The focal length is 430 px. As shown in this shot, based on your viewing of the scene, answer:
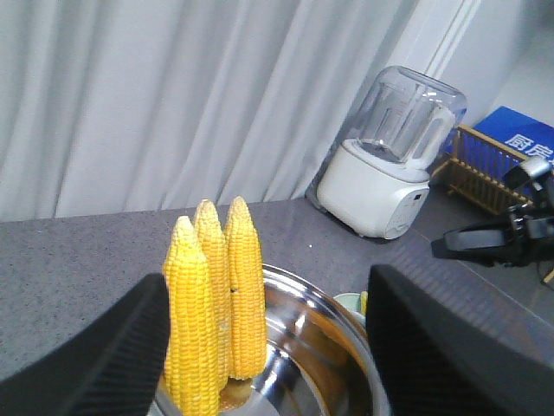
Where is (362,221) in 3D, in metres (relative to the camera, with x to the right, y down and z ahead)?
(0.211, 0.071, 0.953)

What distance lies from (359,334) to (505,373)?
404 millimetres

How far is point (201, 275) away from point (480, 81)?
1.25m

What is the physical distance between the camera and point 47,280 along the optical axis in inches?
21.43

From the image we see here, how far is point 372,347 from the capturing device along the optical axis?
0.381 feet

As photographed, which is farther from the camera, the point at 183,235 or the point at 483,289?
the point at 483,289

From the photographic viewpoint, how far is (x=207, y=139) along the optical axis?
2.502ft

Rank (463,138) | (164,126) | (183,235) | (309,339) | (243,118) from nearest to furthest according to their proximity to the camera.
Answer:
(183,235) → (309,339) → (164,126) → (243,118) → (463,138)

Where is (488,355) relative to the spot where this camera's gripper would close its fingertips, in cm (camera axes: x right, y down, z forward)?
(3.8, -0.1, -4.6)

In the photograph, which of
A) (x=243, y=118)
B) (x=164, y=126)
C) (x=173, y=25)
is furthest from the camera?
(x=243, y=118)

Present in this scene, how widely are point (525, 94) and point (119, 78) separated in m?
1.35

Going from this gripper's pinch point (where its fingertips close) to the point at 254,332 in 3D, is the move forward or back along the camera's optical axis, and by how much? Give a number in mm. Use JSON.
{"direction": "forward", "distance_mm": 314}

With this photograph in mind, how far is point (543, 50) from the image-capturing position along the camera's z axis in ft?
4.52

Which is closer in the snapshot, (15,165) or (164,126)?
(15,165)

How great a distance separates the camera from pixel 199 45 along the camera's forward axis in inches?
26.35

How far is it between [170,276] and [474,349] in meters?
0.30

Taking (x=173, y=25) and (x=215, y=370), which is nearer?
(x=215, y=370)

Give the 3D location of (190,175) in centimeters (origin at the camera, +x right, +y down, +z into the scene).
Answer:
(-14.0, -2.6, 77.8)

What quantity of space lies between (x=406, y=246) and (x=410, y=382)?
99.2cm

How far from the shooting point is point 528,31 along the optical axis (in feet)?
4.34

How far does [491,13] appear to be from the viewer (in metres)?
1.10

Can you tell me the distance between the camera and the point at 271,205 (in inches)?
38.07

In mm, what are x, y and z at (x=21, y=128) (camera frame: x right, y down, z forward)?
(-307, -76, 538)

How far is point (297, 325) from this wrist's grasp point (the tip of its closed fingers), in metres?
0.39

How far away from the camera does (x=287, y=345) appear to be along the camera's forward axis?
0.49 m

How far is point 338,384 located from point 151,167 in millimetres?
469

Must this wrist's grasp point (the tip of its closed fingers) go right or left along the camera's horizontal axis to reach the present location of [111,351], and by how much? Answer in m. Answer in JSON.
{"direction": "left", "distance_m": 0.028}
